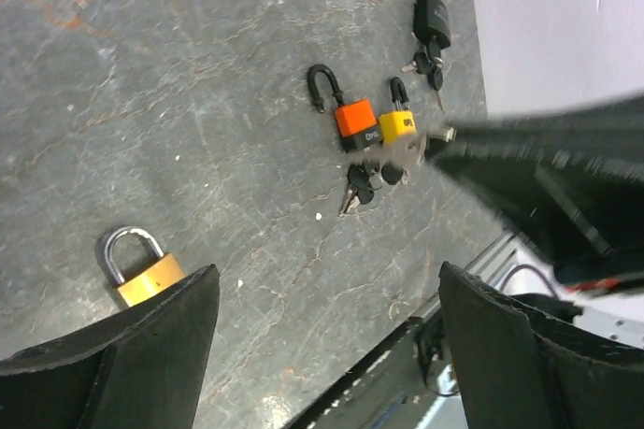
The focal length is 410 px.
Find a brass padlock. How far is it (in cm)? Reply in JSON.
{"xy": [137, 289], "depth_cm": 22.4}
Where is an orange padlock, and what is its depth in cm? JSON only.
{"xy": [354, 116], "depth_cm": 37.1}
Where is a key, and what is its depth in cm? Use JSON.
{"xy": [421, 63], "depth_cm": 49.9}
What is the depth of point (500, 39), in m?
0.680
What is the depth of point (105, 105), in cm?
22.4
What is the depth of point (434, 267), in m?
0.522
